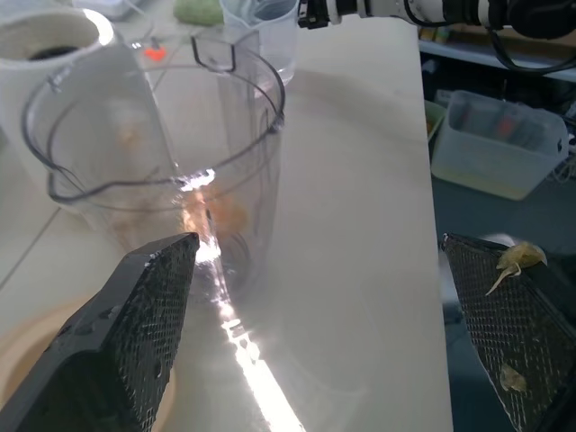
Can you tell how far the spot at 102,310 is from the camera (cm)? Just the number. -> 6.0
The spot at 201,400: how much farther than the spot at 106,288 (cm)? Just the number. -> 19.3
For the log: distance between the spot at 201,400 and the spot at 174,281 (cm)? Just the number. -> 21.5
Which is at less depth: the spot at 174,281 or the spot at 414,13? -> spot at 174,281
